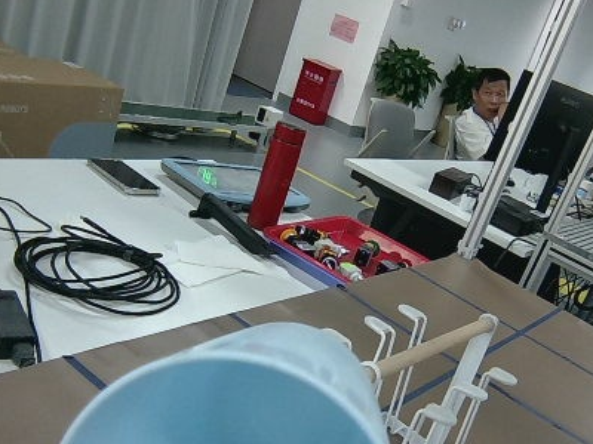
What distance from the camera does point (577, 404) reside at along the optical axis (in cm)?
94.6

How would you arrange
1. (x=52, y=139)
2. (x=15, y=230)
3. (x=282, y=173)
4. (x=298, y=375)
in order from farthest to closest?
1. (x=52, y=139)
2. (x=282, y=173)
3. (x=15, y=230)
4. (x=298, y=375)

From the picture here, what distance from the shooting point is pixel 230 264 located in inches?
47.63

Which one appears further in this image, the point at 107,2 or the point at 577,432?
the point at 107,2

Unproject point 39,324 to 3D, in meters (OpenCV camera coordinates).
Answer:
(-0.318, 0.128, 0.874)

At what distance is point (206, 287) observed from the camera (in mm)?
1105

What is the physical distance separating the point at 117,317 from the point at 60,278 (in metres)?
0.100

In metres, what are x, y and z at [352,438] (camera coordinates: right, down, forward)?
(0.017, 0.067, 0.207)

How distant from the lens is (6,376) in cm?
64.5

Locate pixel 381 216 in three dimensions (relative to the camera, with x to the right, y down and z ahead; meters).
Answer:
(0.284, -0.017, 2.275)

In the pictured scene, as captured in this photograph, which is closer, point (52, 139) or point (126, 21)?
point (52, 139)

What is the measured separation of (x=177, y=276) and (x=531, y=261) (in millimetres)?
1164

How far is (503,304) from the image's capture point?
1236mm

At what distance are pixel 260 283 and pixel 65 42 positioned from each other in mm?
3114

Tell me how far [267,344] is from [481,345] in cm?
53.1

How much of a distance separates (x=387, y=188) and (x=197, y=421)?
1987 millimetres

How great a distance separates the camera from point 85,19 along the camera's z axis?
388.7cm

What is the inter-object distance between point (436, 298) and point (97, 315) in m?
0.555

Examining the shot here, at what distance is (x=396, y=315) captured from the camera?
3.408ft

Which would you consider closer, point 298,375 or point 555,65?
point 298,375

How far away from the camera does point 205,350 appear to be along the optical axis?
16.7 cm

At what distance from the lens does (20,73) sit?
9.787ft

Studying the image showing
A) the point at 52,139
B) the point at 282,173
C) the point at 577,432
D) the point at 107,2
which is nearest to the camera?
the point at 577,432
